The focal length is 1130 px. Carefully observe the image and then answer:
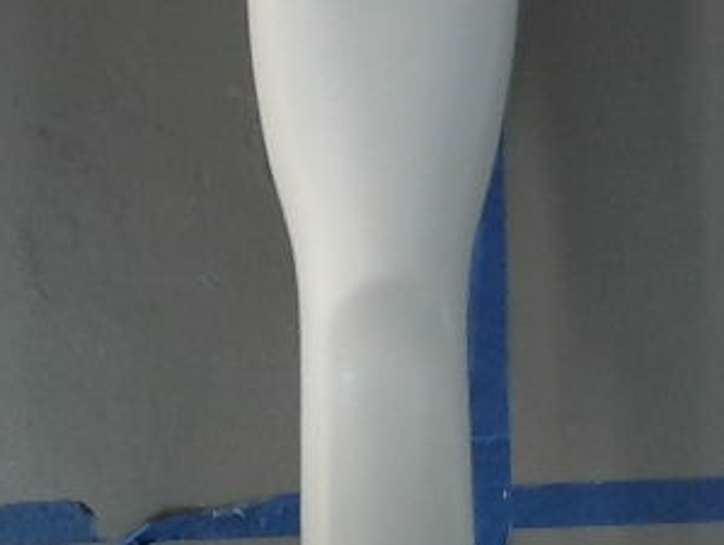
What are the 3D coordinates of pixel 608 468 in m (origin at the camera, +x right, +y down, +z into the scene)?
(0.051, 0.041, 0.235)

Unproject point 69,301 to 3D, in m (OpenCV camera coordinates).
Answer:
(-0.060, 0.006, 0.228)

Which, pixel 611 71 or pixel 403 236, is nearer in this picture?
pixel 403 236

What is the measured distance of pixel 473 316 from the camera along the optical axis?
229 millimetres

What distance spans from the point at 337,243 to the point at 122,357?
0.084m

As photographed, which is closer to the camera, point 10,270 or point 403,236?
point 403,236

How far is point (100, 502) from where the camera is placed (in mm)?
234

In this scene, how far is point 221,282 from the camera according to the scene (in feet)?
0.747

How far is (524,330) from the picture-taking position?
23.0 centimetres

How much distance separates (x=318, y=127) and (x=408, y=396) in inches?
1.59

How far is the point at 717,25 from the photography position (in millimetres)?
223

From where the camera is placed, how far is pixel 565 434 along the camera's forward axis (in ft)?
0.766

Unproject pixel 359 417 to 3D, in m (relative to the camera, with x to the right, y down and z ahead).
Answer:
(0.000, 0.020, 0.155)

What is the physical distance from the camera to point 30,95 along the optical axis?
8.72 inches

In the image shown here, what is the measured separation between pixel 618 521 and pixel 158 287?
0.353 ft

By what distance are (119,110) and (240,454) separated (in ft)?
0.244

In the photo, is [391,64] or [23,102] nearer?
[391,64]

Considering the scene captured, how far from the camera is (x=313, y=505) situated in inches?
6.13

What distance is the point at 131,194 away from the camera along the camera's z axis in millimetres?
225

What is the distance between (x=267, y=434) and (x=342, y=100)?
0.094m

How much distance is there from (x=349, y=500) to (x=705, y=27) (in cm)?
12.6
